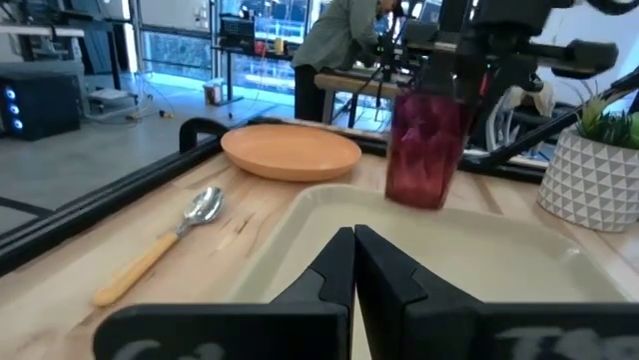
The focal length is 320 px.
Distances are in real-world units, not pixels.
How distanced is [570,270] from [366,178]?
309mm

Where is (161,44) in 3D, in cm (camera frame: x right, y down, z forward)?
(-241.5, -207.2, 480.1)

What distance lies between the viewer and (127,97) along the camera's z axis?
3621 mm

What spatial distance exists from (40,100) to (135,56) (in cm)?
213.8

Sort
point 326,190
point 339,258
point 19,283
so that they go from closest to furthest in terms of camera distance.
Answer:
point 339,258, point 19,283, point 326,190

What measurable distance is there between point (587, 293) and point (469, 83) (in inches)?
9.92

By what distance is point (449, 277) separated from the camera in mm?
338

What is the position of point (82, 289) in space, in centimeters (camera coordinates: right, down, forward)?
(-20.1, 8.9, 26.7)

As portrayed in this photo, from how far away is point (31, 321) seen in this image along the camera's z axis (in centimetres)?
23.4

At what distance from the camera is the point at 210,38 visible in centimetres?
464.5

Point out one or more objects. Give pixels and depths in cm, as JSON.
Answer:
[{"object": "table", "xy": [357, 86], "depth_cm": 185.8}]

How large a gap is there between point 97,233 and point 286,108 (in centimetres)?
430.5

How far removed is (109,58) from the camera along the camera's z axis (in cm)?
400.7

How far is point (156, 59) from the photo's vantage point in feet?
16.076

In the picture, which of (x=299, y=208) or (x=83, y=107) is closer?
(x=299, y=208)

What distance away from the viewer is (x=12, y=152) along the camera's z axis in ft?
8.128

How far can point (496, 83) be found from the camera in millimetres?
293

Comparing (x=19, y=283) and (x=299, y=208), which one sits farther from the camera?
(x=299, y=208)
